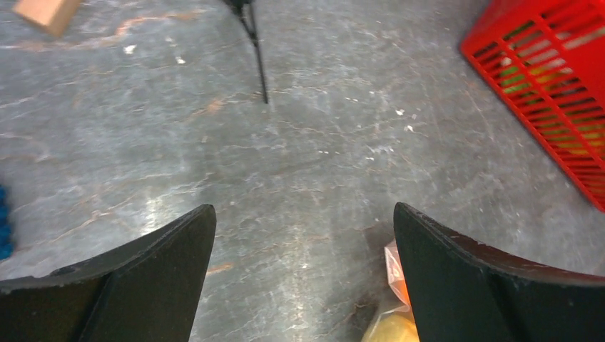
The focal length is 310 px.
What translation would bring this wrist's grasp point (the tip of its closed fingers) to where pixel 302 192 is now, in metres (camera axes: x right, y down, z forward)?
(-0.003, 0.004, 0.201)

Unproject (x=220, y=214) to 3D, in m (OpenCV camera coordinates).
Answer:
(-0.090, 0.044, 0.319)

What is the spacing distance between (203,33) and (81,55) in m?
0.116

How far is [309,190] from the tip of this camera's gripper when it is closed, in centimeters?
20.3

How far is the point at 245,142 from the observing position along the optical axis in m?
0.333

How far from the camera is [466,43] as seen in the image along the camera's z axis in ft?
1.373

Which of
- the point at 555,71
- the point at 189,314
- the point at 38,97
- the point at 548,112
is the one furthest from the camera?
the point at 548,112

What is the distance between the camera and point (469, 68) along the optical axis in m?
0.446

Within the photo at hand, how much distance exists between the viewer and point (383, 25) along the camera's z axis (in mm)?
403

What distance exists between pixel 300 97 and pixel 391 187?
0.158 m

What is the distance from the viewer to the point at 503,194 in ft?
1.474

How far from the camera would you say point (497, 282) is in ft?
0.227

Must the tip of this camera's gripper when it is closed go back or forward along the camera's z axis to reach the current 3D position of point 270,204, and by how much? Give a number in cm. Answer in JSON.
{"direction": "forward", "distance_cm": 18.8}

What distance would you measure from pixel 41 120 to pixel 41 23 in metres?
0.084

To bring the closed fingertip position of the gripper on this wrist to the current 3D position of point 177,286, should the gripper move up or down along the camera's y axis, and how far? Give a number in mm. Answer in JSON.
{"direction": "down", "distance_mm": 21}

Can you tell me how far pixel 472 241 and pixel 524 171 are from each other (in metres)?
0.462

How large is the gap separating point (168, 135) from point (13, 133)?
124mm

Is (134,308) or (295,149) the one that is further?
(295,149)

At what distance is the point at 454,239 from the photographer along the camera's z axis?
10.0 centimetres

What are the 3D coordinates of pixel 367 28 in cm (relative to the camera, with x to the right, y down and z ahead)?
(7.7, -18.4, 39.4)

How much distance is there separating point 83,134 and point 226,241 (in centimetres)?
16.9

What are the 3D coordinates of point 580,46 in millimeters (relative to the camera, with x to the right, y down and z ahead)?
(291, -134, 325)

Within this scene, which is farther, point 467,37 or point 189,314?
point 467,37

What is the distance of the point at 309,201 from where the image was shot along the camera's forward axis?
13.85 inches

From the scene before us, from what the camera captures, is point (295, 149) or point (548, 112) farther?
point (548, 112)

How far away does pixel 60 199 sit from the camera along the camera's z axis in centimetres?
27.6

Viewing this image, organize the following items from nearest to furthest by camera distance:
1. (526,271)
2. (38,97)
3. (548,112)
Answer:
1. (526,271)
2. (38,97)
3. (548,112)
